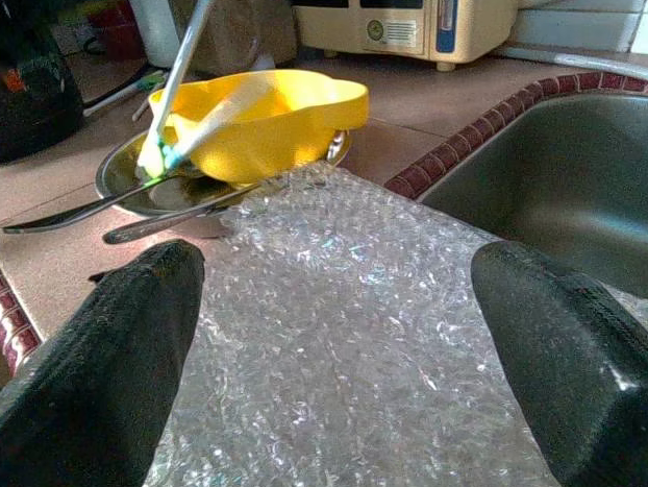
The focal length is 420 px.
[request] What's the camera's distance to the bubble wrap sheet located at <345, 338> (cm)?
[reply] 13.5
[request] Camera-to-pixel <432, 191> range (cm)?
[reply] 28.8
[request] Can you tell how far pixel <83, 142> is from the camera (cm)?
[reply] 39.0
